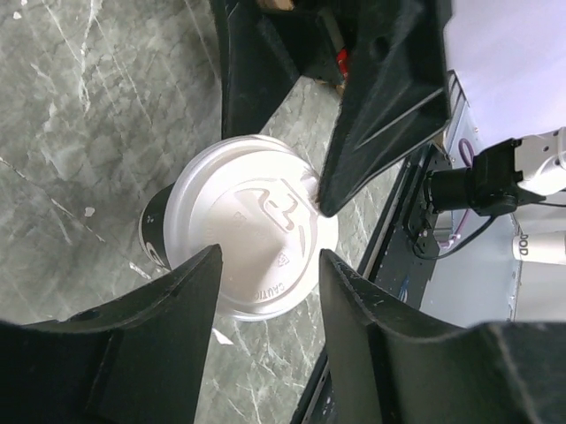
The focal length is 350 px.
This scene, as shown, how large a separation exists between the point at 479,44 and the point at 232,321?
655 mm

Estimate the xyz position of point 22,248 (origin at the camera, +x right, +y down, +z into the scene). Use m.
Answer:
(-0.148, 0.020, 0.196)

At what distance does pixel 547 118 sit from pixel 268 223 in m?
0.744

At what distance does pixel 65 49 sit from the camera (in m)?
0.218

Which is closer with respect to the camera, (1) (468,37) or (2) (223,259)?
(2) (223,259)

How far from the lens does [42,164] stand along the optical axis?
205 mm

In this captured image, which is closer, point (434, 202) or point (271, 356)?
point (271, 356)

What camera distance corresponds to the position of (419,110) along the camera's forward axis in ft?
0.567

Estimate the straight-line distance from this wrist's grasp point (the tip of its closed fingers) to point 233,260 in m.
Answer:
0.021

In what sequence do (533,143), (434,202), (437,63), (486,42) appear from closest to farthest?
(437,63)
(533,143)
(434,202)
(486,42)

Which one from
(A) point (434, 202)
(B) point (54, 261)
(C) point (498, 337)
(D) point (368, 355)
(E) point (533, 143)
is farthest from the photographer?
(A) point (434, 202)

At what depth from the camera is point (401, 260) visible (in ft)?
1.559

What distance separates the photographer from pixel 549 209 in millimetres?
860

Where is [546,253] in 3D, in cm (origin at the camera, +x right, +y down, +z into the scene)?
(63.1, 9.5, 81.4)

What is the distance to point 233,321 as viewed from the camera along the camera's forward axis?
0.289m

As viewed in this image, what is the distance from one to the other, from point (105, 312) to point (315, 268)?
116 millimetres

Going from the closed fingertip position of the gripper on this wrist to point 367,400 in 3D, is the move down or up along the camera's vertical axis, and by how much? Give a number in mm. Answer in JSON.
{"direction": "down", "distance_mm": 19}

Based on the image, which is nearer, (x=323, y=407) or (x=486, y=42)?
(x=323, y=407)

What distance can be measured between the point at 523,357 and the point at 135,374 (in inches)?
2.50

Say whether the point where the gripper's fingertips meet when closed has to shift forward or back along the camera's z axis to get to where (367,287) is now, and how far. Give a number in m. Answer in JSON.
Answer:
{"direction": "back", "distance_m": 0.050}

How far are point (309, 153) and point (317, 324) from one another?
0.179 m

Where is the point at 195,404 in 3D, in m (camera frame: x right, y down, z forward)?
(-0.028, 0.063, 0.113)

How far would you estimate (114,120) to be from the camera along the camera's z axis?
0.235 meters

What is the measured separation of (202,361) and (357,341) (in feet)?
0.227

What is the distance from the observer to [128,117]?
0.242 meters

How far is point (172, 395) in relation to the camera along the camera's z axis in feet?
0.288

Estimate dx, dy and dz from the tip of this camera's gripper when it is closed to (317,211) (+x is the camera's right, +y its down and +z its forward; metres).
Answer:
(0.024, -0.019, 0.027)
